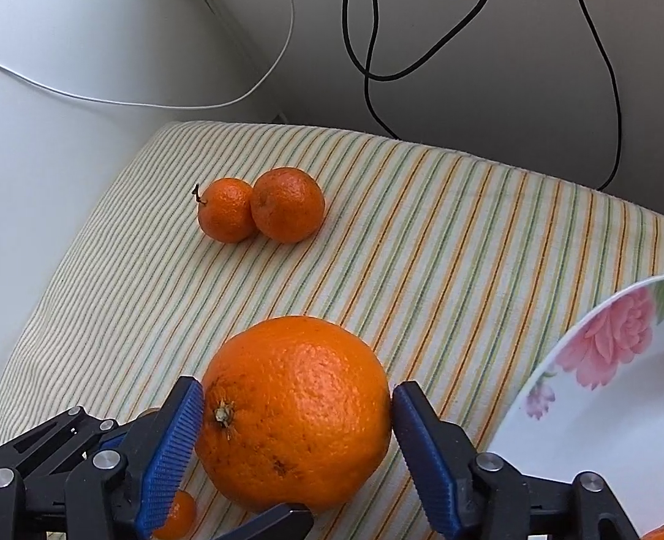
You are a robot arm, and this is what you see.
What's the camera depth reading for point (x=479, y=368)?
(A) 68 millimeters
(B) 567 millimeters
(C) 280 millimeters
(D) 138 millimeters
D

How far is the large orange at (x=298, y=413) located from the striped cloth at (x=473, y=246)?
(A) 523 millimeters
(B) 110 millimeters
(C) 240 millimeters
B

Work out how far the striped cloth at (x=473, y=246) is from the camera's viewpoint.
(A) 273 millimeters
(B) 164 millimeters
B

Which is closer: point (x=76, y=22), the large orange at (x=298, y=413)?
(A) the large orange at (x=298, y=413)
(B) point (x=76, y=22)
A

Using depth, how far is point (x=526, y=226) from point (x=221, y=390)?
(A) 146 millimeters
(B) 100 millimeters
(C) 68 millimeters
A

